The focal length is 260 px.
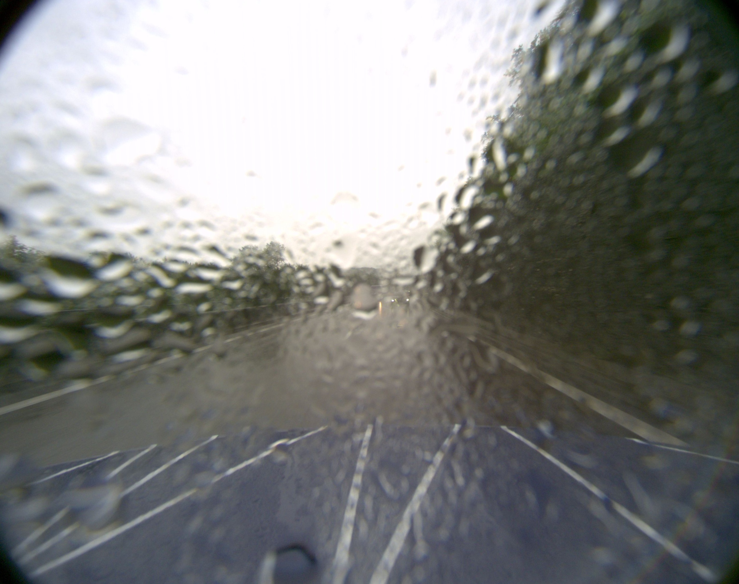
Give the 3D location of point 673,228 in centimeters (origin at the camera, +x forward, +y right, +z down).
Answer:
(416, 486, -106)

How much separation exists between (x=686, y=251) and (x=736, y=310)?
1.12m

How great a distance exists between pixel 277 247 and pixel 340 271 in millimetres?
47338

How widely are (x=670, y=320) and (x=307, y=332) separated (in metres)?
10.1

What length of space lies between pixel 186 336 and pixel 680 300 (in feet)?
39.9

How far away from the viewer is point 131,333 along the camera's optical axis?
7.11m

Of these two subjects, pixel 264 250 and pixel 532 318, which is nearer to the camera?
pixel 532 318

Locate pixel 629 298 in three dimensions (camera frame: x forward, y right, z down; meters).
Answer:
(4.67, 4.66, 0.08)

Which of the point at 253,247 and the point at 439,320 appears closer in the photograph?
the point at 439,320

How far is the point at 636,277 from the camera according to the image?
4.63 m

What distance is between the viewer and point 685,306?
12.5ft

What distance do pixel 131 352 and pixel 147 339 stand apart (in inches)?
21.5

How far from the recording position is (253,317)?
13332mm

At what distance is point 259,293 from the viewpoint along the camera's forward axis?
82.0ft

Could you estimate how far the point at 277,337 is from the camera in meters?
9.95

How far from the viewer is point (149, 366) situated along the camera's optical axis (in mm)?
6250

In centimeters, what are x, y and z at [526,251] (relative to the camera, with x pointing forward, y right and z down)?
(884, 530, -148)

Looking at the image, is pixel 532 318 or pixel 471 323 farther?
pixel 471 323

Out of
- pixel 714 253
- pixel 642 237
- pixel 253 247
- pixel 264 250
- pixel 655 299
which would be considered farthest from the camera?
pixel 253 247

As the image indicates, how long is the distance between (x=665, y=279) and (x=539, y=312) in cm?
318

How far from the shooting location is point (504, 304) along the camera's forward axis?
9460 mm

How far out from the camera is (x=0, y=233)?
1802cm

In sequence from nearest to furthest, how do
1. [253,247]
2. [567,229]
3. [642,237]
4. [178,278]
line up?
[642,237] → [567,229] → [178,278] → [253,247]
